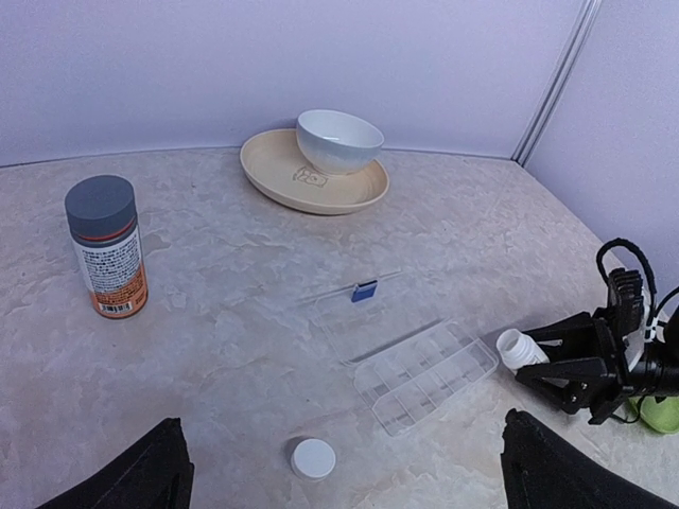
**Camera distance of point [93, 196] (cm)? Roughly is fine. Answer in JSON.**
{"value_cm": 21}

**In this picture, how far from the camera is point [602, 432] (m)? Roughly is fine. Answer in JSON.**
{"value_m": 0.30}

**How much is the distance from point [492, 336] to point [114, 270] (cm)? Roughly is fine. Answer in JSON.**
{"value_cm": 35}

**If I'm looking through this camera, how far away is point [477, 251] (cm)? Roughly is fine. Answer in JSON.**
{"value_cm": 48}

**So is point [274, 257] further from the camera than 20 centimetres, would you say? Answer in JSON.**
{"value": true}

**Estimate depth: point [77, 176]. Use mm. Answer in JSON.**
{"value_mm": 386}

